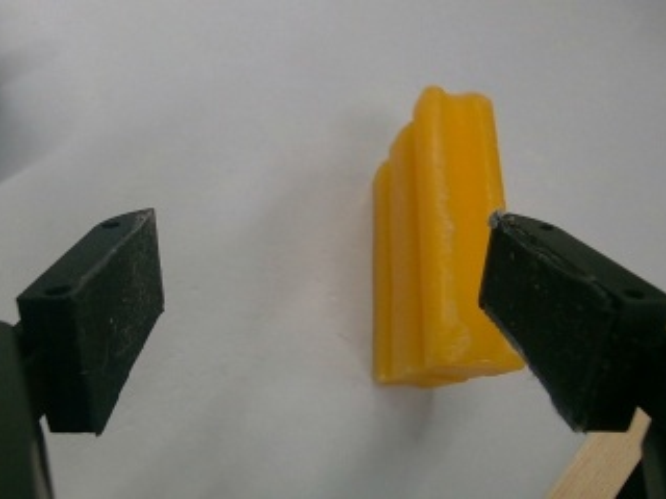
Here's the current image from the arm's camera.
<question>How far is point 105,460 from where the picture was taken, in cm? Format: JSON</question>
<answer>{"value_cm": 16.6}</answer>
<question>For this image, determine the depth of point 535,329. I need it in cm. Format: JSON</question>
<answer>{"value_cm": 9.1}</answer>
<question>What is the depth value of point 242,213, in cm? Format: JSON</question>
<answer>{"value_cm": 21.8}</answer>
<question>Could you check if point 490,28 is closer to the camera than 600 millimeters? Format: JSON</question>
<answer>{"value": true}</answer>
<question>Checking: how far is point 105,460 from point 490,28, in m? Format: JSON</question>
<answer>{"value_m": 0.322}</answer>
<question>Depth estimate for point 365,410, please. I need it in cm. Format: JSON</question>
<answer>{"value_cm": 19.3}</answer>
